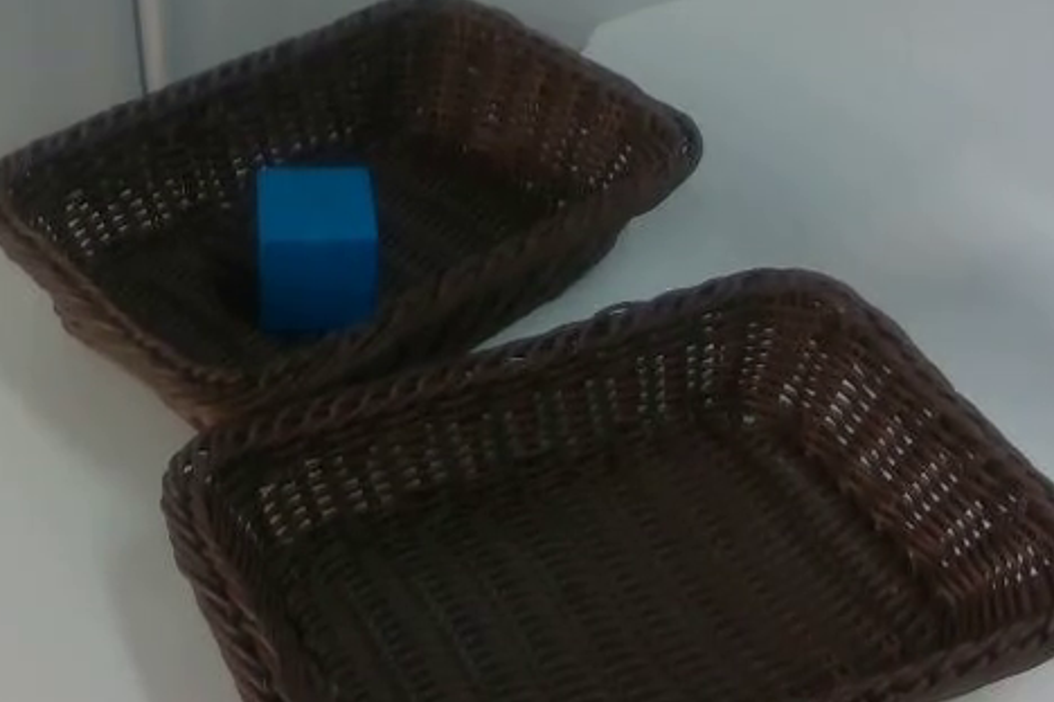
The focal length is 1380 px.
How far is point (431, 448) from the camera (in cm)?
53.0
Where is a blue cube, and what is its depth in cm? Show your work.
Location: (314, 212)
Endpoints: (257, 250), (377, 250)
Apparent size = 377 - 257 = 120 px
Actual size: about 4.9 cm
Depth = focal length * actual size / apparent size = 1380 * 4.9 / 120 = 56.4 cm
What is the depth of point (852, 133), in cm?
75.7
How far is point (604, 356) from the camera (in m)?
0.542
